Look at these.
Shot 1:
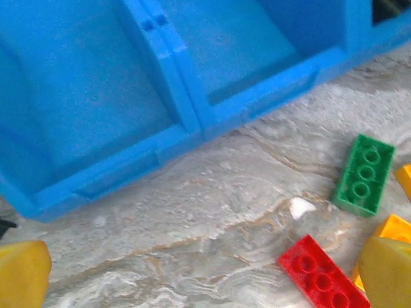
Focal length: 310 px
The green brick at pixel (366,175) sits 222 mm from the gripper's fingertips.
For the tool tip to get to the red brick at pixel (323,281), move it 92 mm right, 124 mm down and 96 mm forward.
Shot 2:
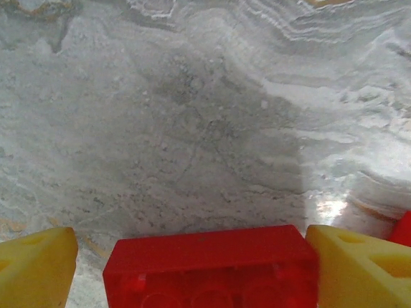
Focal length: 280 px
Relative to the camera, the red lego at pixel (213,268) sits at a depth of 83 mm.
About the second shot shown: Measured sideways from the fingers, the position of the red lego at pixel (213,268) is 7 mm right.
